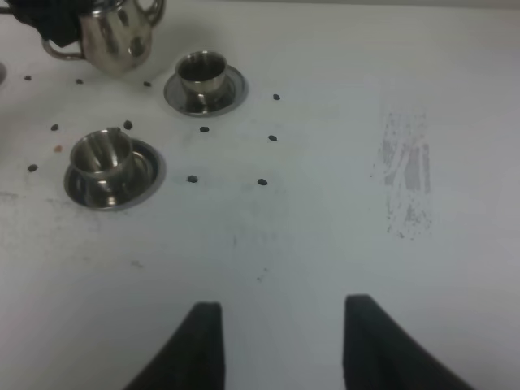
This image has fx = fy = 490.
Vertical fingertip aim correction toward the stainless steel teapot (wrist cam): up
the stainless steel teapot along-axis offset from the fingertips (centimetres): 37
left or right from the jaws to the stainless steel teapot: left
